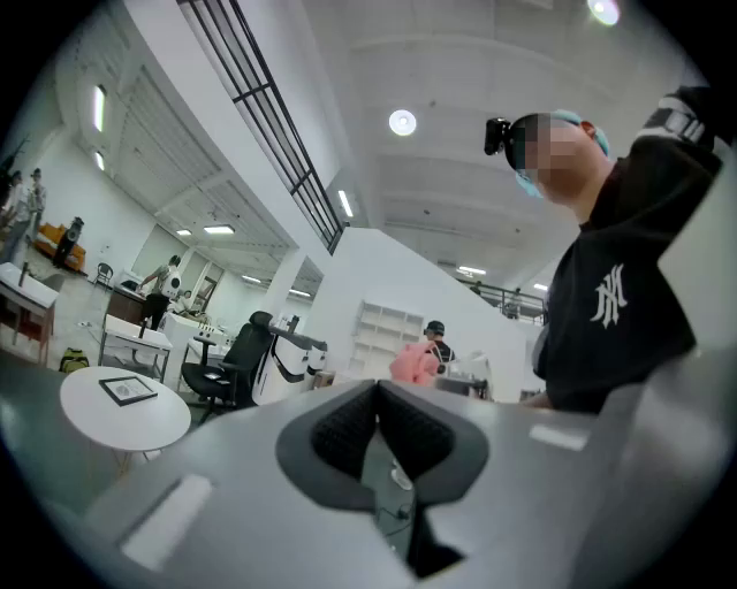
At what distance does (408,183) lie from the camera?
15.312ft

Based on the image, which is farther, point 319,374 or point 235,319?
point 235,319

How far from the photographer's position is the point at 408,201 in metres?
5.31

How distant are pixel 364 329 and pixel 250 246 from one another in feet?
11.79

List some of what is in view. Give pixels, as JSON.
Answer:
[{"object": "cloth", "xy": [412, 361]}]

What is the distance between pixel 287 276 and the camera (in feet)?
8.77

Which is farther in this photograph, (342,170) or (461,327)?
(342,170)

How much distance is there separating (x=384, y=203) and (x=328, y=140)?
3.01m

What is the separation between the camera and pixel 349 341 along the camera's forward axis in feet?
9.56

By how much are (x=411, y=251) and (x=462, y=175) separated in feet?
9.46

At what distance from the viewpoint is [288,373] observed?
1.73m

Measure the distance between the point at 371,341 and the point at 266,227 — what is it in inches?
112.39

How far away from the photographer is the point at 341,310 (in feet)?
10.43

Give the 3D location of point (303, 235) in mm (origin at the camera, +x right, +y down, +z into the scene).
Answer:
(-1164, -987, 2706)

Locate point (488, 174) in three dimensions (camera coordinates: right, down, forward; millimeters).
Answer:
(3046, -3176, 3550)

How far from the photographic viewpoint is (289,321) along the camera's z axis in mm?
2080

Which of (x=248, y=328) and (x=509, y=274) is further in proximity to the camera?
(x=509, y=274)

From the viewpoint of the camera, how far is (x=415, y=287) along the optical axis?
3.17m
